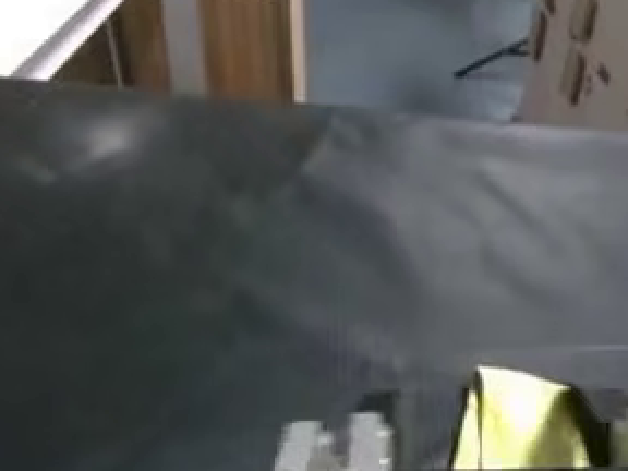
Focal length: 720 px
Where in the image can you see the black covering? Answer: (208, 269)
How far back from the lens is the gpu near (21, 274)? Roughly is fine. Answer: I can't tell, because I don't see any gpu.
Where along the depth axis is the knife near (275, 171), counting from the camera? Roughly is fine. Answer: I can't tell, because I don't see any knife.
